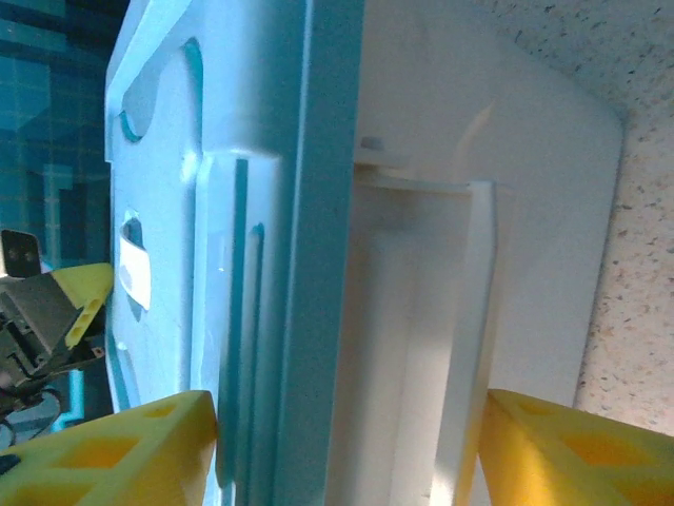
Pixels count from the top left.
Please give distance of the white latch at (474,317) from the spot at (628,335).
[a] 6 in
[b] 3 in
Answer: a
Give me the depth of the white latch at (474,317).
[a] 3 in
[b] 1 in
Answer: a
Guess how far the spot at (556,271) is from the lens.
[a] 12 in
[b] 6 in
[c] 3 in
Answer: b
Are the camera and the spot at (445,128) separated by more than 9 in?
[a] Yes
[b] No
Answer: b
